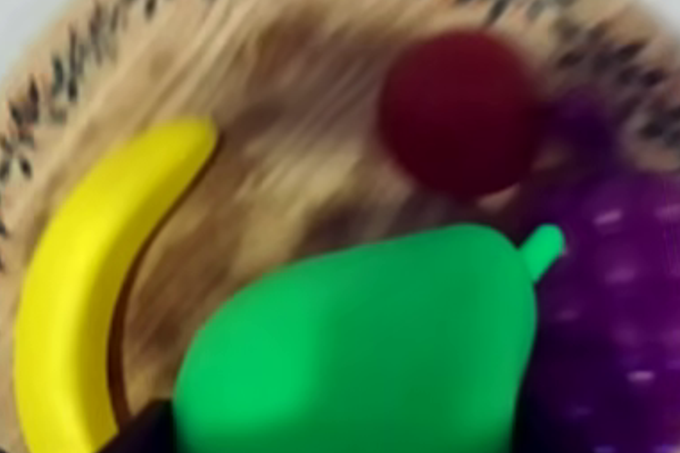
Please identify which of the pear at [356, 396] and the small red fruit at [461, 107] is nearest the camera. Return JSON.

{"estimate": "pear"}

